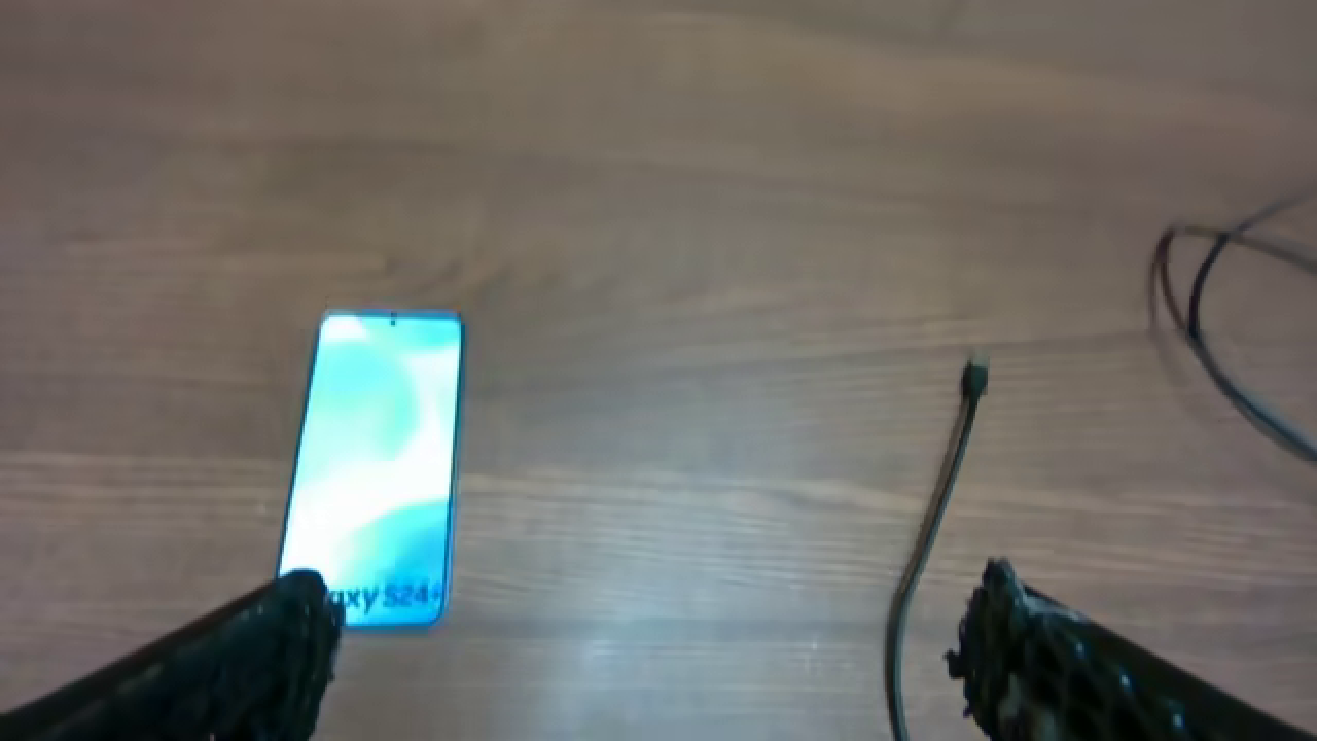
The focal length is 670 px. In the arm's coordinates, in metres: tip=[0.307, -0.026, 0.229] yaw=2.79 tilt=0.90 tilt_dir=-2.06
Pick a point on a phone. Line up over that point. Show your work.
Phone: at (367, 521)
Spot straight below the gripper: (565, 655)
Gap right in the picture ≈ -0.098 m
Gap up in the picture ≈ 0.057 m
Picture right, in the arm's axes = (cos(yaw), sin(yaw)) = (cos(2.79), sin(2.79)) = (-0.939, 0.344)
Picture up, in the arm's axes = (-sin(yaw), cos(yaw)) = (-0.344, -0.939)
Move = gap right × picture right + gap up × picture up = -0.098 × (-0.939, 0.344) + 0.057 × (-0.344, -0.939) = (0.072, -0.087) m
Target = tip + move = (0.307, -0.026) + (0.072, -0.087) = (0.379, -0.113) m
Length of the move = √(0.072² + (-0.087)²) = 0.113 m
Lined up before moving (within 0.02 m)? 0.113 ≥ 0.02, so no
